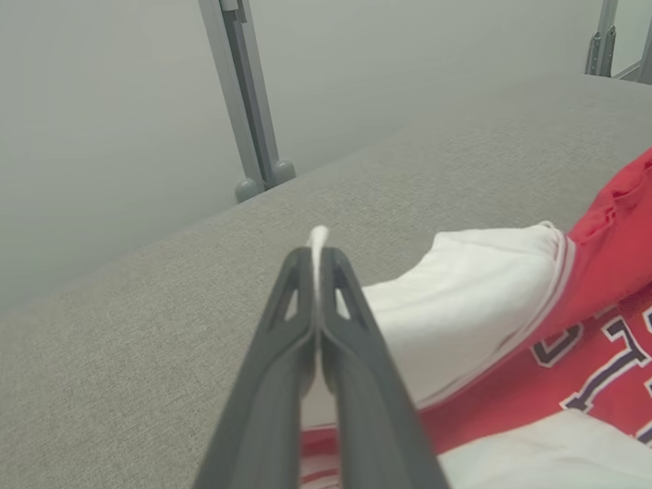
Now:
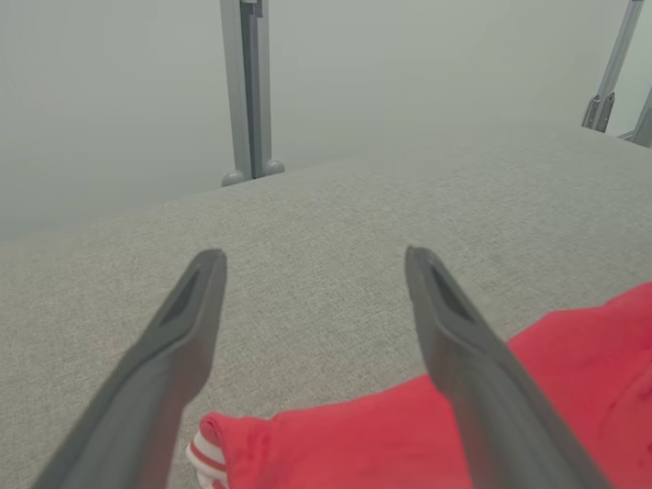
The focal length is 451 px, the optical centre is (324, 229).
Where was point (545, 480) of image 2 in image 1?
on the gripper
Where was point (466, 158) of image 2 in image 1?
[475, 132]
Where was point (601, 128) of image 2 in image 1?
[606, 67]
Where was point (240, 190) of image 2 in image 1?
[257, 206]
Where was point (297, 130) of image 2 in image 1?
[299, 126]
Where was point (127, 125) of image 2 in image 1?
[133, 154]
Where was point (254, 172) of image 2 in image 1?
[265, 177]
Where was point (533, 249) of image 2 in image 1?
[560, 222]
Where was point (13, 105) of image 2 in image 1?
[20, 156]
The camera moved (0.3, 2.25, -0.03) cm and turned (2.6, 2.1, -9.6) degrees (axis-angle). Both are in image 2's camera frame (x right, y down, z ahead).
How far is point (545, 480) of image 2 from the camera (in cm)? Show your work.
Match in image 1: it moves with the camera, so can't triangulate
Depth by eye ~ 5.7 cm
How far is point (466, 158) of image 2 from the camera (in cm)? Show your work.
Match in image 1: (475, 132)
Lens distortion: small
With the camera's turn undone = (475, 132) rotated by (-2.6, -2.1, 9.6) degrees = (468, 179)
Disparity in y = 179 - 158 = 21 px
Pixels from centre = 179 - 229 = -50 px
Depth = (focal length * move down - pixels from centre * move ahead) / disparity = (451 * 2.25 - (-50) * (-0.03)) / 21 = (1014.75 - 1.5) / 21 = 1013.25 / 21 = 48.2 cm
